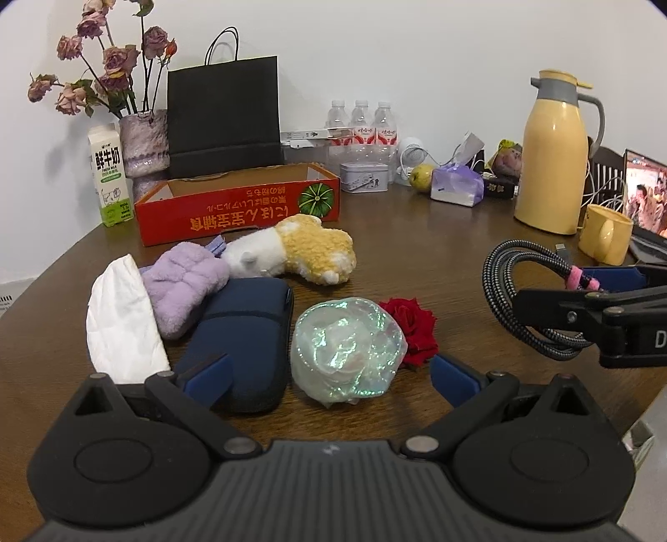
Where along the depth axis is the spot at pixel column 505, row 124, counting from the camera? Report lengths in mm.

Roughly 800 millimeters

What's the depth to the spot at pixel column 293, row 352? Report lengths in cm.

Roughly 16.2 centimeters

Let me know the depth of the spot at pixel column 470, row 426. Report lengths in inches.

Roughly 2.5 inches

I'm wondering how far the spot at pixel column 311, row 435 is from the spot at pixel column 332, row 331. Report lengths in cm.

Roughly 6.3 centimeters

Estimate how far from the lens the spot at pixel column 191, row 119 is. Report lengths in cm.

Roughly 55.6 centimeters

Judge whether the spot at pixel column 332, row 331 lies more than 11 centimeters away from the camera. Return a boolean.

True

